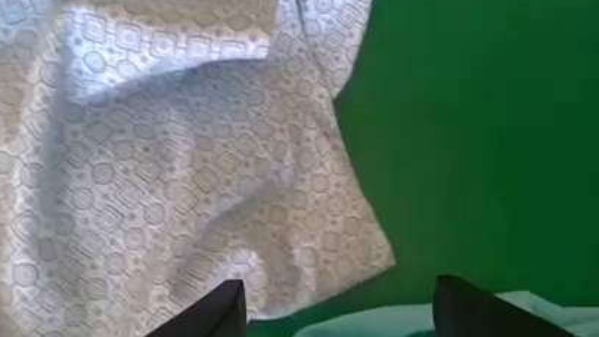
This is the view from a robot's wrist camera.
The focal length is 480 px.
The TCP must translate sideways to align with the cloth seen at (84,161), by 90 millimetres left.
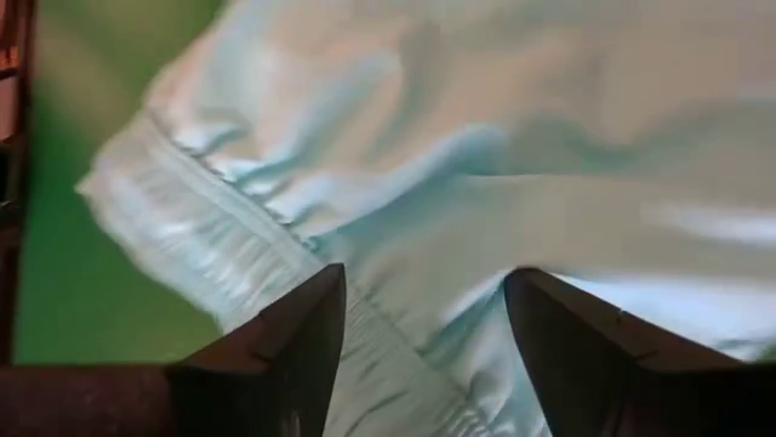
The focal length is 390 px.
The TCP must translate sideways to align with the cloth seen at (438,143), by 13 millimetres right.
